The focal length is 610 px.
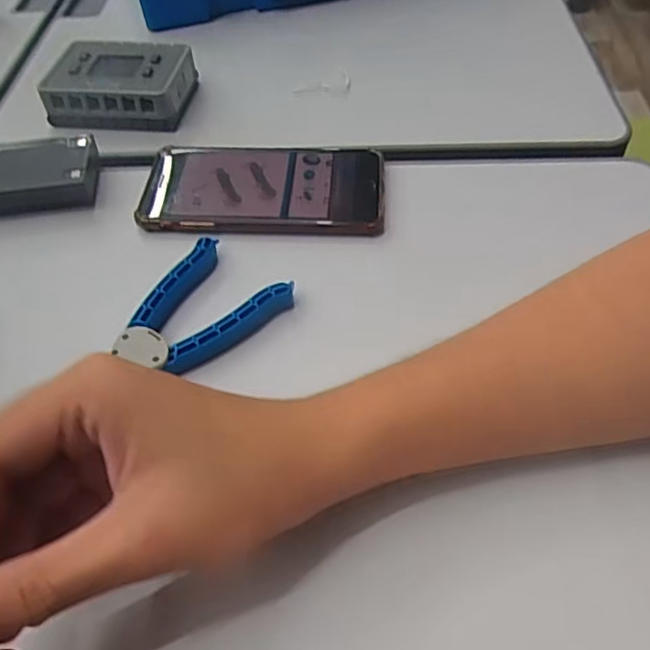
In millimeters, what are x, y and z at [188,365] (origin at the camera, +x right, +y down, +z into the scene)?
(-72, 21, 317)

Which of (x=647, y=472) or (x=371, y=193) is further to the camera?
(x=371, y=193)

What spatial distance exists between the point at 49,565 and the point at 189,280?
0.611ft

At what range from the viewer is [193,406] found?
0.223m

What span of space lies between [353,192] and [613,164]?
0.186 meters

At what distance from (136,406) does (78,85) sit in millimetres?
333

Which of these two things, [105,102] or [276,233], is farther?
[105,102]

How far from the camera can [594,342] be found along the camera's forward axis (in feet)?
0.832

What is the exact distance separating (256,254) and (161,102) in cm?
15.5

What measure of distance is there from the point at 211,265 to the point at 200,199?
59 mm

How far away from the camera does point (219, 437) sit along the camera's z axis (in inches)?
8.60

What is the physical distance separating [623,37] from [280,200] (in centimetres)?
173.1

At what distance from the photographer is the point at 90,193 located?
1.318ft

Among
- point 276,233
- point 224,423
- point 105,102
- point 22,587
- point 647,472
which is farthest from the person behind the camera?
point 105,102

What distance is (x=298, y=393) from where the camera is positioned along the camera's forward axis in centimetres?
34.1

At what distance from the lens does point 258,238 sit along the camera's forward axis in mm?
383

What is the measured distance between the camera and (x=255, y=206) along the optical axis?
391 mm

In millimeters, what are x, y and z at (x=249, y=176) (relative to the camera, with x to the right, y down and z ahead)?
(-51, -101, 410)

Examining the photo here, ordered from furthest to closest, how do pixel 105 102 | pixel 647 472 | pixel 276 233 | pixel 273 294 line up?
pixel 105 102 > pixel 276 233 > pixel 273 294 > pixel 647 472

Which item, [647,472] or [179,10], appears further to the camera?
[179,10]

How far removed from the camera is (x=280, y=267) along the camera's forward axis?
1.216 feet

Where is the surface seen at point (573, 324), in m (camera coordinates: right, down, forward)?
(0.106, 0.000, 0.257)

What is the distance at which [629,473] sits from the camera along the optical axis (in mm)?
284
